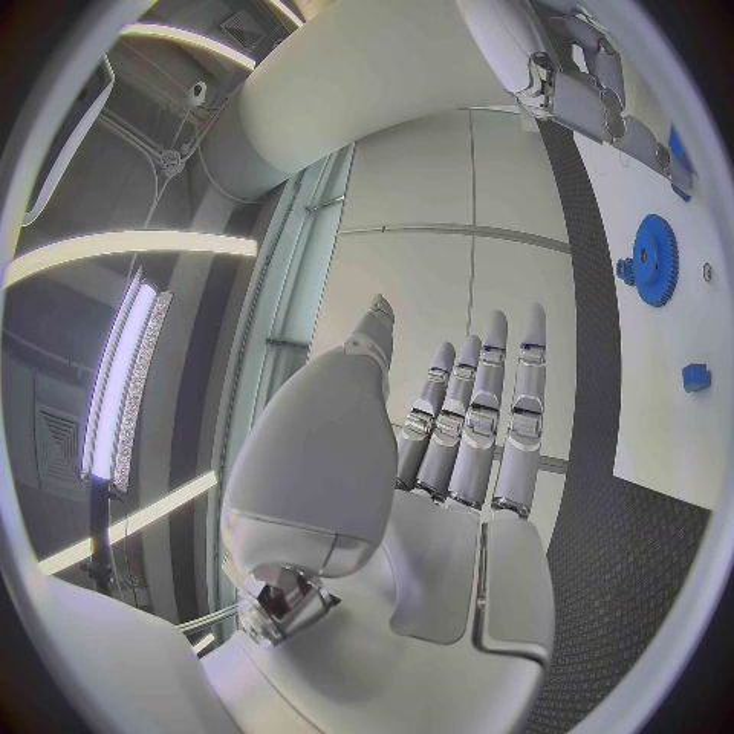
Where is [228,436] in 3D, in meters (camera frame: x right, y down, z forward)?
(-1.412, 0.520, 1.741)

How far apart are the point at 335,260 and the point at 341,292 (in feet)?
0.661

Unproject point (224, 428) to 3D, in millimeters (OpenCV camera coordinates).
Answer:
(-1411, 444, 1674)

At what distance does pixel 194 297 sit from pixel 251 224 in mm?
876

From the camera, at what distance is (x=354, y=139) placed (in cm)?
116.6

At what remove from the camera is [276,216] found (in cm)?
171.1

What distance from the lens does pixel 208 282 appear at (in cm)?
161.0

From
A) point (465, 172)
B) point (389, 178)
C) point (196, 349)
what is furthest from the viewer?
point (196, 349)

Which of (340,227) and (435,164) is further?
(340,227)

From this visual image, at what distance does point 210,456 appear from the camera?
1.602 m

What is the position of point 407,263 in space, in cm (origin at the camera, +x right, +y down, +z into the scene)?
(18.8, -44.5, 100.8)

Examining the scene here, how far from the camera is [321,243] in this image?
1.802 meters

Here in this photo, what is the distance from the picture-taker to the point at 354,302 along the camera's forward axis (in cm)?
113.3

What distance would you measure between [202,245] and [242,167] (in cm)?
79.3

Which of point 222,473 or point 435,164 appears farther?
point 222,473

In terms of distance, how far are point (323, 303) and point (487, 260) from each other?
0.923m

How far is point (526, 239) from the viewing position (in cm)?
72.7

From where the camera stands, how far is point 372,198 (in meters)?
1.157

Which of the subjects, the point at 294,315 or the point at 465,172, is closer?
the point at 465,172

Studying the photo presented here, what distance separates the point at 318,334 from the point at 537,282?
117.1cm

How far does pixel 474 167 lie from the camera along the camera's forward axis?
2.813 feet

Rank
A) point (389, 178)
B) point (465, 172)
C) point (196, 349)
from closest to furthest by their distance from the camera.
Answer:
point (465, 172)
point (389, 178)
point (196, 349)

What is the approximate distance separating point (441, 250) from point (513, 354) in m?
0.523
